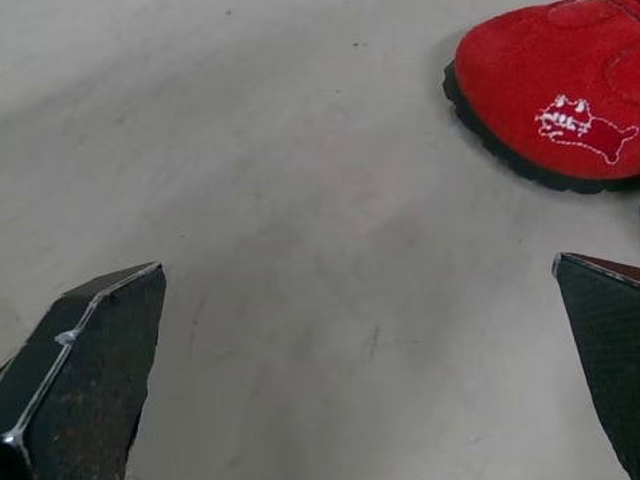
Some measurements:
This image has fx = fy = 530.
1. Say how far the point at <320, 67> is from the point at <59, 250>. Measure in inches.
4.1 inches
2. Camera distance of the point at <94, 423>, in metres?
0.071 metres
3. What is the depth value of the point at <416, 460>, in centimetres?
12.5 centimetres
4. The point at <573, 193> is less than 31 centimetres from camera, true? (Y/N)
Y
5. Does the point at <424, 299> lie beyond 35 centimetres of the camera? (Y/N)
N
